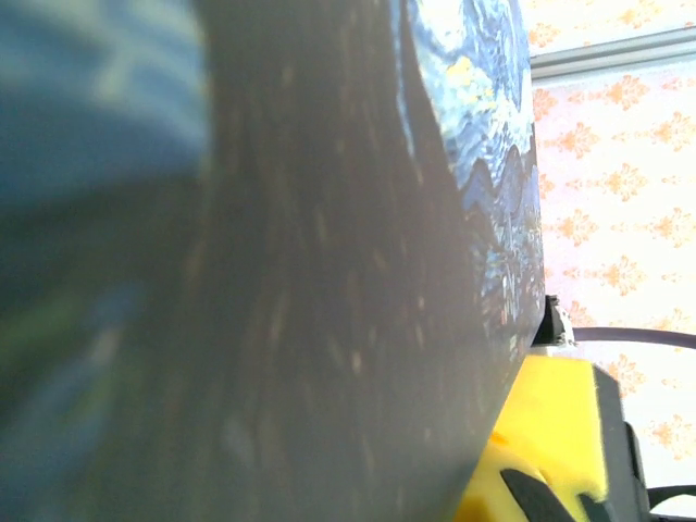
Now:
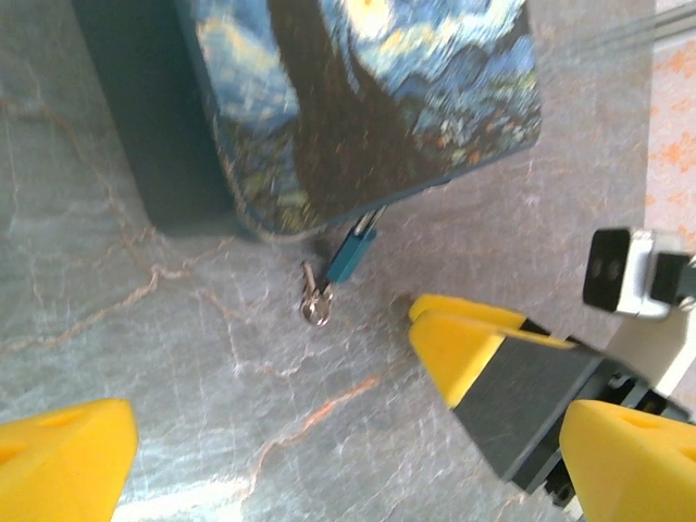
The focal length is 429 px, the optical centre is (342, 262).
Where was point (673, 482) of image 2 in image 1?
on the gripper
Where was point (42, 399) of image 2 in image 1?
out of view
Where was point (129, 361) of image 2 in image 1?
out of view
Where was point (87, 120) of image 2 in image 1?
out of view
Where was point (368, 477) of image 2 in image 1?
out of view
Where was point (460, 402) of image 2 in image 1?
out of view
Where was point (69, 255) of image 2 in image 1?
out of view
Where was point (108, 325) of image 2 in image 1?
out of view
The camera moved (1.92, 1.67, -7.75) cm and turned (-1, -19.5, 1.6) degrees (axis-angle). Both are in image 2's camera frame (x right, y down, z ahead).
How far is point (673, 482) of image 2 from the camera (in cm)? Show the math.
In image 1: it moves with the camera, so can't triangulate
Depth by eye ≈ 6.4 cm
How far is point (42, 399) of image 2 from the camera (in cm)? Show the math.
In image 1: out of view, so can't triangulate
Depth by eye ≈ 13.8 cm
